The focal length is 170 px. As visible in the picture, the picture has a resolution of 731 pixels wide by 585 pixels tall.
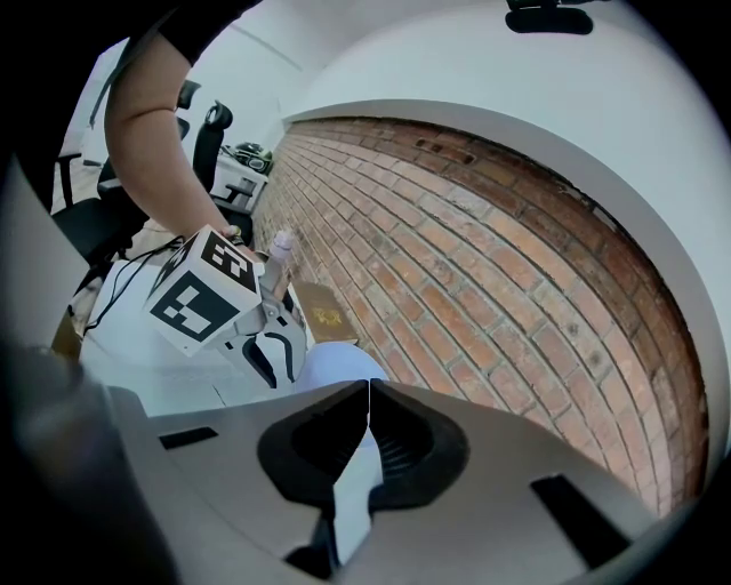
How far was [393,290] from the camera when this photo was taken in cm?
49.3

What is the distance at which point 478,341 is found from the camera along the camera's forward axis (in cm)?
34.2

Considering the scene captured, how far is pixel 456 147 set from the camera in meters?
0.42

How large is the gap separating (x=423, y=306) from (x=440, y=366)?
15.5 cm

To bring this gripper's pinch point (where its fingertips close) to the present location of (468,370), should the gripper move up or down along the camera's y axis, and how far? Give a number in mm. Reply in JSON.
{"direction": "down", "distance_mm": 135}

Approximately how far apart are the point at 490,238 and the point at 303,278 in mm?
739

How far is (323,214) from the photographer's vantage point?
771 millimetres

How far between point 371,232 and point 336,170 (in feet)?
1.65

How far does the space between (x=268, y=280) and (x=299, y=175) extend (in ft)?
4.16

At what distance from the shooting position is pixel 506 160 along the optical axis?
0.33m

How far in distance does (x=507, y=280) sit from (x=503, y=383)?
0.746ft

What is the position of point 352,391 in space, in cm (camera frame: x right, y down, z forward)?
(-0.9, 6.0, 9.2)

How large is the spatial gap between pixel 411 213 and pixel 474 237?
0.663 feet

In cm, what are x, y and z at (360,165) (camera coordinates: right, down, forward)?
(-3.5, -55.7, 67.8)

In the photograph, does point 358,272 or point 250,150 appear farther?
point 250,150

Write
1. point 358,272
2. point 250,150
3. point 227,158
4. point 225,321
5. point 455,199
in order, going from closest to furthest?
point 225,321
point 455,199
point 358,272
point 227,158
point 250,150

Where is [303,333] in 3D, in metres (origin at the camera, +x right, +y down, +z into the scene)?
(-0.075, 0.051, 0.191)

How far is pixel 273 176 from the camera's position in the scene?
59.47 inches

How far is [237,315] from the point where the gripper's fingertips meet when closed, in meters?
0.10

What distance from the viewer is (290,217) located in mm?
988

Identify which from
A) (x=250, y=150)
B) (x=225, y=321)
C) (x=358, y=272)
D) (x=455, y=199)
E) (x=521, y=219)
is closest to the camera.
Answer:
(x=225, y=321)

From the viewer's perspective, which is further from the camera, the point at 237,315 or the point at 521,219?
the point at 521,219

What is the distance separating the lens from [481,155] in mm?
374

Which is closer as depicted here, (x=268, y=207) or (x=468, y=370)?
(x=468, y=370)

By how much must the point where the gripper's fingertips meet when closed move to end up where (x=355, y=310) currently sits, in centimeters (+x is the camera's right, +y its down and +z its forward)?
(-3.3, 1.7, 45.8)

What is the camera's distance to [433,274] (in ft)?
1.41

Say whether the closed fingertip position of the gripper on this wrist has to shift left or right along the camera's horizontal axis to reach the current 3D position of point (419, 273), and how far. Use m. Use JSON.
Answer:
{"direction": "right", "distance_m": 0.146}
